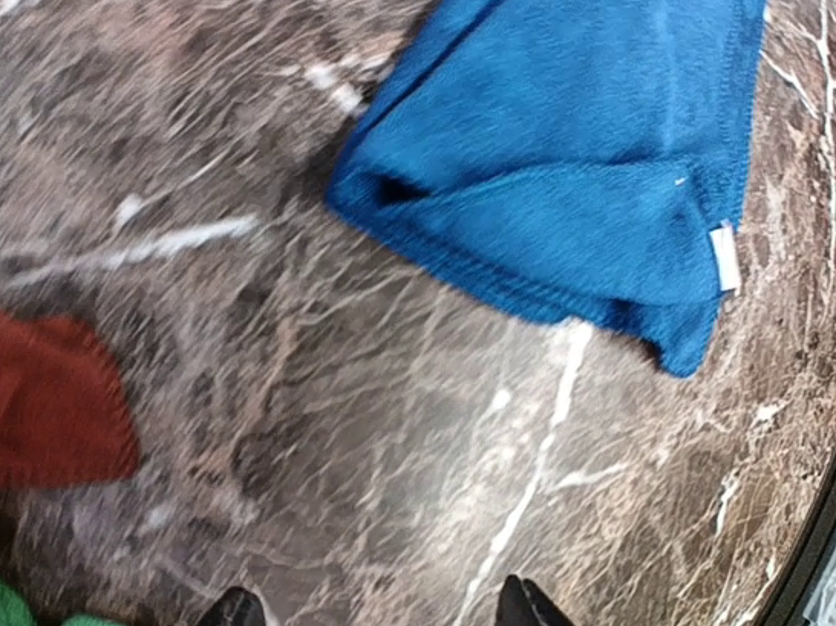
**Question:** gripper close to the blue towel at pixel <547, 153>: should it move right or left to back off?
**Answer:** left

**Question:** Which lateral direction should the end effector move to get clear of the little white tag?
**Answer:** left

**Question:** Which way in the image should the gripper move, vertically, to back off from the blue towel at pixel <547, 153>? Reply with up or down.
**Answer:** down

